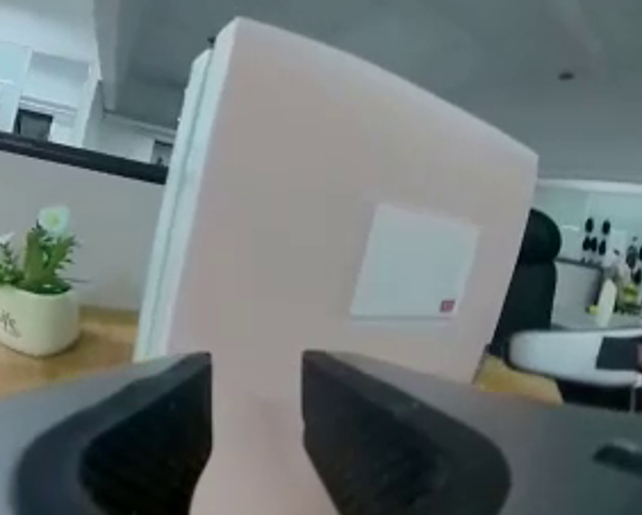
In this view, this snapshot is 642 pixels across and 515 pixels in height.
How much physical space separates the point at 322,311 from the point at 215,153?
8.8cm

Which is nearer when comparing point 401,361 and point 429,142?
point 429,142

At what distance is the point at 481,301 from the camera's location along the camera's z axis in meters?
0.236

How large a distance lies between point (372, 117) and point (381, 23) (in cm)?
443.8

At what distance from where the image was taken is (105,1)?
168.4 cm

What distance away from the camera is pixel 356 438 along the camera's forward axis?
0.094 meters

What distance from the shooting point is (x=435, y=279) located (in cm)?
20.1

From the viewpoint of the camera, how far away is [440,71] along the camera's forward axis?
4477 millimetres

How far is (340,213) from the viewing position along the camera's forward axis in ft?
0.511

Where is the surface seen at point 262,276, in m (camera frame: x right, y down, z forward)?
(-0.024, 0.009, 0.146)

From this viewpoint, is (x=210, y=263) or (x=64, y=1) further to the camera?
(x=64, y=1)

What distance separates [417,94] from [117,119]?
643.2 cm

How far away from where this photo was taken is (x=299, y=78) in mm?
130

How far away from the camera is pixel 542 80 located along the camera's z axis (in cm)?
417.1

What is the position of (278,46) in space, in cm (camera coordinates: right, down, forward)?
(-1.5, -8.5, 12.2)

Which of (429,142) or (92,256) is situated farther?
(92,256)

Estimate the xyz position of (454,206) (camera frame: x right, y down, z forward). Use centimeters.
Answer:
(7.7, -2.7, 19.4)

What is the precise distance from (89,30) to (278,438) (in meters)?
5.331

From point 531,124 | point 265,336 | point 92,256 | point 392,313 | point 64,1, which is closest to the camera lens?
point 265,336

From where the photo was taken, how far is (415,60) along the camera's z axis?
14.124 ft

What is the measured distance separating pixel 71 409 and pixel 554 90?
5908mm

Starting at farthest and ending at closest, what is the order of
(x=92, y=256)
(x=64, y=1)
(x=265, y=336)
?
(x=64, y=1) > (x=92, y=256) > (x=265, y=336)
